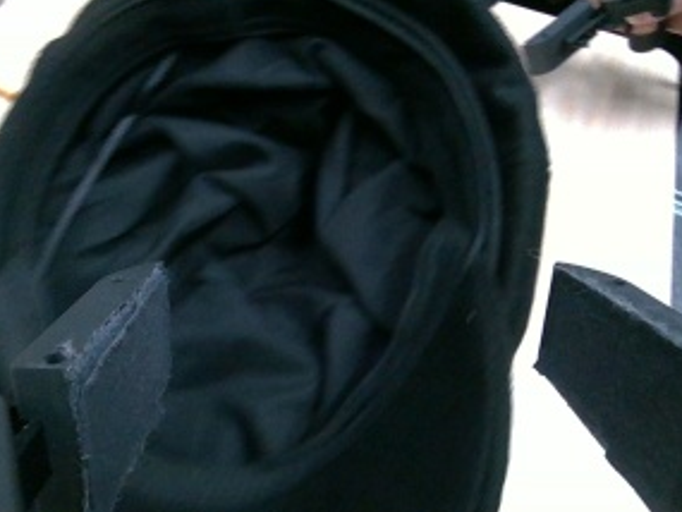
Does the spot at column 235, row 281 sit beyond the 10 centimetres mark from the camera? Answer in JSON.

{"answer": true}

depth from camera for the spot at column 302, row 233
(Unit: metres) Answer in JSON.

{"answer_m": 0.237}

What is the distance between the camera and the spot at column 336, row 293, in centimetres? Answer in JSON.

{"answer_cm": 22.0}

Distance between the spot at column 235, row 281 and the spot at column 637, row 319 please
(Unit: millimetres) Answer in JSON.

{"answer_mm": 175}

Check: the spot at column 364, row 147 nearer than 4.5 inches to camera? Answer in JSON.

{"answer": false}

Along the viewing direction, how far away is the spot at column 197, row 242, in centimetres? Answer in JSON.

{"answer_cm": 22.9}

